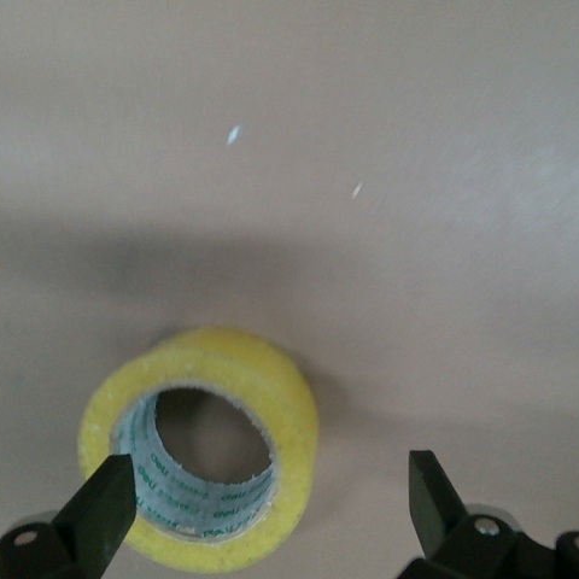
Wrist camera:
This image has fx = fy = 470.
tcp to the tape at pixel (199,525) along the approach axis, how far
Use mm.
Roughly 44 mm ahead of the tips.

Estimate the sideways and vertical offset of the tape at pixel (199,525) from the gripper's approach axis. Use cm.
Shift 3.7 cm to the left and 5.4 cm down.

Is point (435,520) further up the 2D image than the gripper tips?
No.

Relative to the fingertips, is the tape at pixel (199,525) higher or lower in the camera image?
The tape at pixel (199,525) is lower in the camera image.

